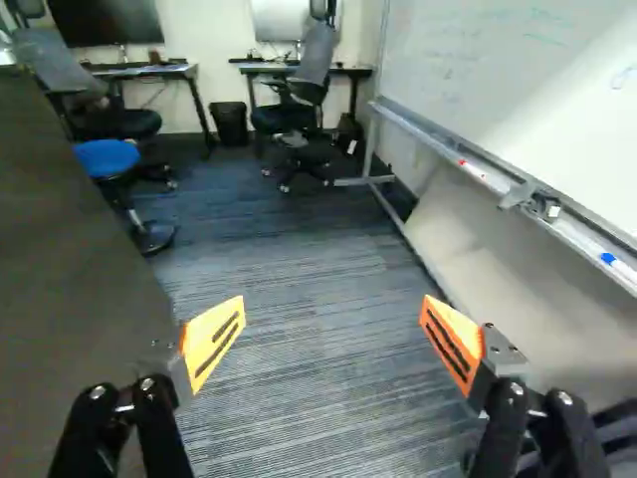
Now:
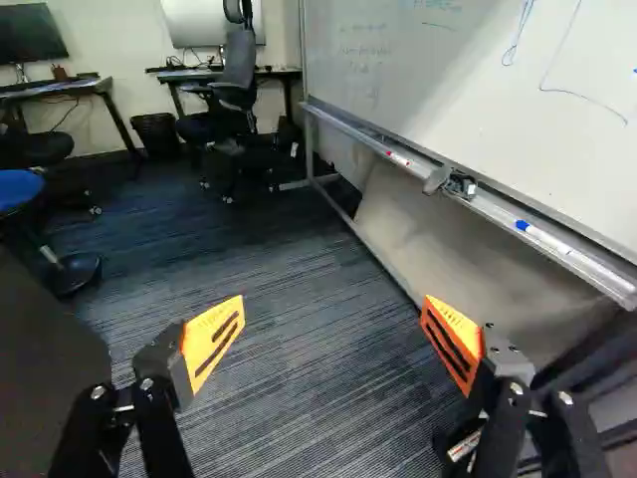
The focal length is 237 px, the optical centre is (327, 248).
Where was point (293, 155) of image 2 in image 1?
[350, 153]
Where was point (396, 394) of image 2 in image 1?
[430, 406]
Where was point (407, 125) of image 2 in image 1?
[487, 136]
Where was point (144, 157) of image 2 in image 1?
[216, 141]
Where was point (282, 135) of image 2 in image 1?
[342, 132]
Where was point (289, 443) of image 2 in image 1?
[319, 426]
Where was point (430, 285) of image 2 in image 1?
[481, 303]
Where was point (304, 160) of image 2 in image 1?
[362, 159]
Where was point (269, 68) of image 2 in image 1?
[340, 64]
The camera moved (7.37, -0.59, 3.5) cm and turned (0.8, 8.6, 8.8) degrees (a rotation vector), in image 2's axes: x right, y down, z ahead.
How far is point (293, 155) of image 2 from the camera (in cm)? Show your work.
Same point in image 1: (350, 153)
Lens distortion: small
With the camera's turn undone = (350, 153) rotated by (-0.8, -8.6, -8.8) degrees = (300, 157)
Shift in x = 300 − 293 = 7 px, too small to triangulate
Depth by eye ≈ 248.7 cm
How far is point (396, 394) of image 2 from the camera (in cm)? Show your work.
Same point in image 1: (430, 406)
Lens distortion: small
With the camera's turn undone = (430, 406) rotated by (-0.8, -8.6, -8.8) degrees = (412, 387)
Shift in x = 412 − 396 = 16 px
Pixels from centre = 412 − 327 = 85 px
Depth = (focal length × move right − pixels from centre × move ahead) ÷ shift = (237 × 7.37 − 85 × 3.5) ÷ 16 = (1746.69 − 297.5) ÷ 16 = 1449.19 ÷ 16 = 90.6 cm
